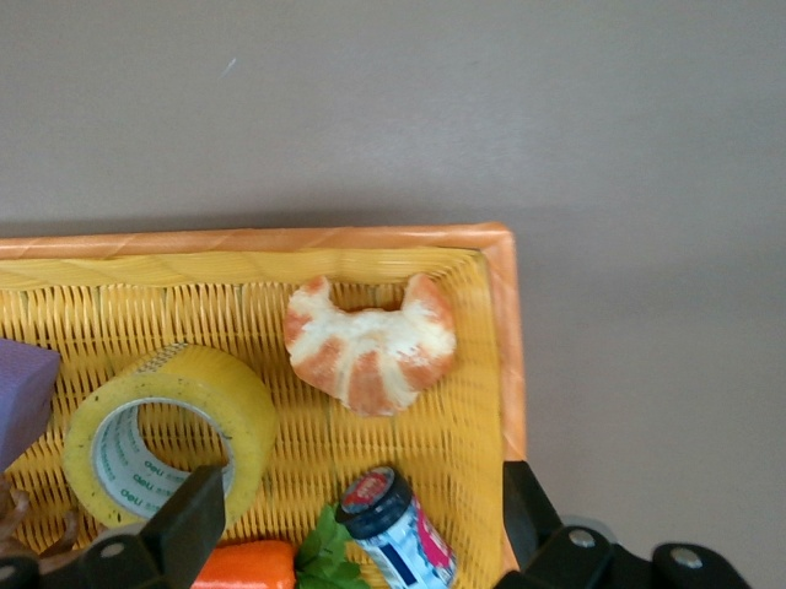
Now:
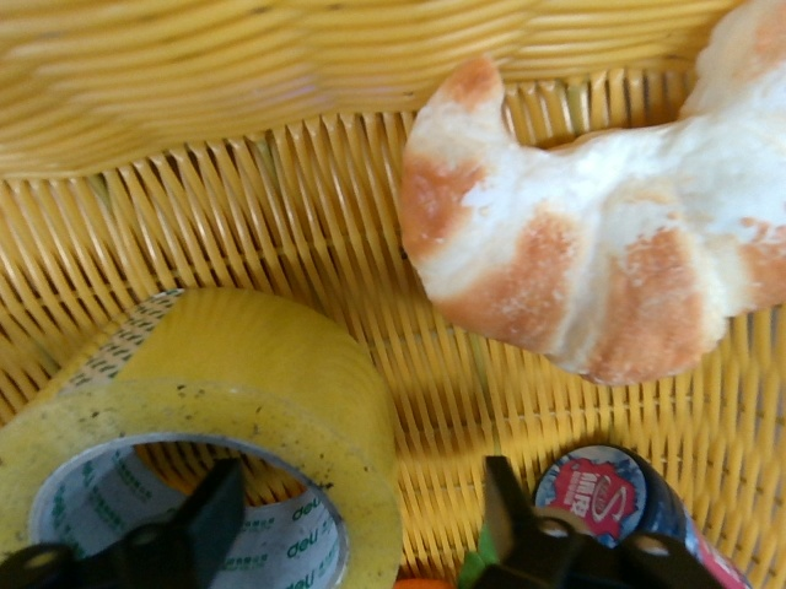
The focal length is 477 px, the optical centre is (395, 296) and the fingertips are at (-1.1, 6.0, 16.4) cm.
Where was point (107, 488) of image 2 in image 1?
[122, 437]
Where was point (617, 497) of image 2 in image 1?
[378, 487]
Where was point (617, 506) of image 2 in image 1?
[376, 491]
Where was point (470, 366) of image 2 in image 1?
[321, 411]
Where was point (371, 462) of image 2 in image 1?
[250, 430]
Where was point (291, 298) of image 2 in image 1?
[237, 357]
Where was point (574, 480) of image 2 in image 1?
[365, 481]
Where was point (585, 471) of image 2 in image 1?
[371, 477]
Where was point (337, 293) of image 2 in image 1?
[259, 359]
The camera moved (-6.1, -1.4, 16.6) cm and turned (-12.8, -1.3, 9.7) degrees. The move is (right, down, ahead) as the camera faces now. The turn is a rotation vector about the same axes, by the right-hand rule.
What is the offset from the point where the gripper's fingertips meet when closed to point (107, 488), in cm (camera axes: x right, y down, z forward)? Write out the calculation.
In image 1: (122, 437)
Lens distortion: small
With the camera's turn undone = (122, 437) rotated by (12.8, 1.3, -9.7) degrees = (166, 366)
Parallax in y = 366 - 488 = -122 px
Pixels from centre = 366 - 296 = 70 px
Depth = (focal length × move down - pixels from centre × move ahead) / parallax = (477 × (-1.4) - 70 × 16.6) / (-122) = (-667.8 - 1162) / (-122) = -1829.8 / (-122) = 15.0 cm
Right of the camera ≈ -9.2 cm
Down from the camera ≈ 6.1 cm
From the fingertips = (right, down, depth) - fingertips = (-9.2, 6.1, 15.0) - (-1.1, 6.0, 16.4) = (-8.1, 0.1, -1.4) cm
Between the fingers? no
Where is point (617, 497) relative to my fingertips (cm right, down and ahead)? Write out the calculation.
In image 1: (378, 487)
Lens distortion: small
With the camera's turn undone = (378, 487) rotated by (12.8, 1.3, -9.7) degrees = (411, 371)
Parallax in x = 411 - 617 = -206 px
Pixels from centre = 411 - 395 = 16 px
Depth = (focal length × move right - pixels from centre × move ahead) / parallax = (477 × (-6.1) - 16 × 16.6) / (-206) = (-2909.7 - 265.6) / (-206) = -3175.3 / (-206) = 15.4 cm
Right of the camera = (x - centre x) × depth / focal length = (617 - 395) × 15.4 / 477 = 7.2 cm
Down from the camera = (y - centre y) × depth / focal length = (497 - 296) × 15.4 / 477 = 6.5 cm
From the fingertips = (right, down, depth) - fingertips = (7.2, 6.5, 15.4) - (-1.1, 6.0, 16.4) = (8.3, 0.5, -1.0) cm
Between the fingers? no
